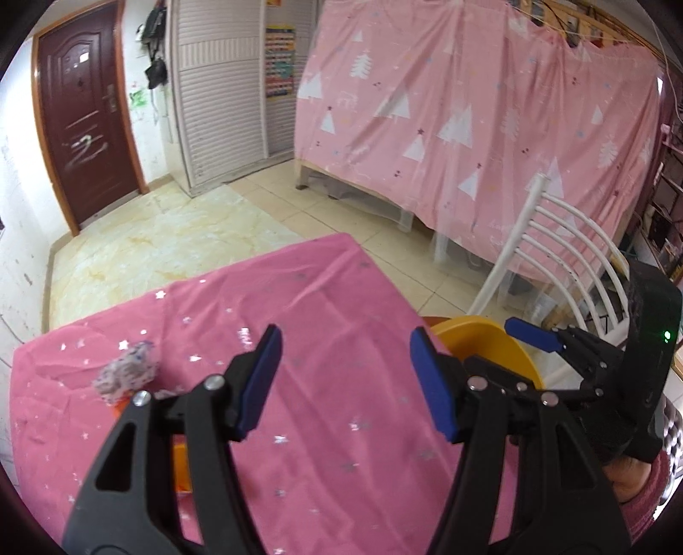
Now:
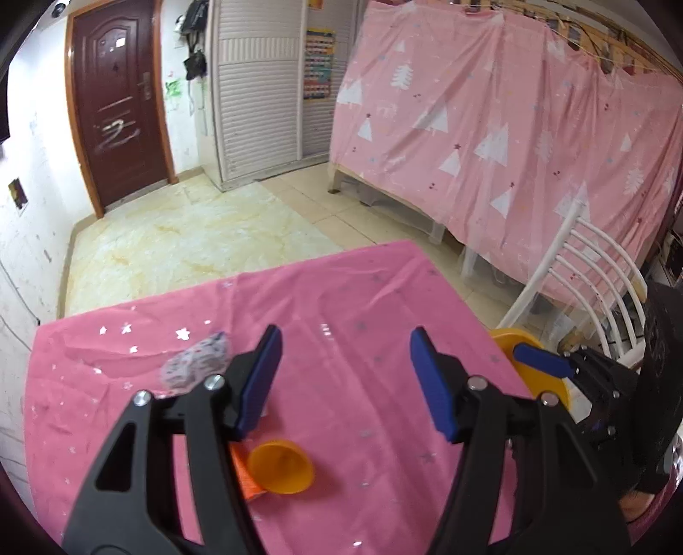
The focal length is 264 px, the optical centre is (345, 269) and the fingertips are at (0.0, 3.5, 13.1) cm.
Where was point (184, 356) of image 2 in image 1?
[111, 365]
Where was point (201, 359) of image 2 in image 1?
[123, 367]
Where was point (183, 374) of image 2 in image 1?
[109, 381]
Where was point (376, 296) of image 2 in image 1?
[299, 295]
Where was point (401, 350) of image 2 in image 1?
[323, 352]
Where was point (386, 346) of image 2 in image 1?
[306, 348]
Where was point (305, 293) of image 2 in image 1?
[229, 297]
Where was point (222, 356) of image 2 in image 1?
[142, 363]
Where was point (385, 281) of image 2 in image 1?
[311, 278]
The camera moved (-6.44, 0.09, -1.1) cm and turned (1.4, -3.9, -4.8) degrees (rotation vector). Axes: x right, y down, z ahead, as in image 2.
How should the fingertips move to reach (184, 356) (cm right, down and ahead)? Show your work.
In image 1: (111, 365)
Lens distortion: too large to triangulate
Depth by eye ≈ 15.3 cm
Right of the camera ≈ -11.4 cm
Down from the camera ≈ 6.1 cm
From the fingertips = (right, down, depth) − fingertips = (-11.4, 6.1, 15.3) − (0.0, 3.5, 13.1) = (-11.4, 2.6, 2.2) cm
Between the fingers? no
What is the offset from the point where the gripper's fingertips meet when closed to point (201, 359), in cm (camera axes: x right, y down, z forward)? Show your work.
In image 1: (123, 367)
Lens distortion: too large to triangulate
Depth by eye ≈ 15.6 cm
Right of the camera ≈ -10.1 cm
Down from the camera ≈ 6.3 cm
From the fingertips = (right, down, depth) − fingertips = (-10.1, 6.3, 15.6) − (0.0, 3.5, 13.1) = (-10.1, 2.8, 2.5) cm
Between the fingers? no
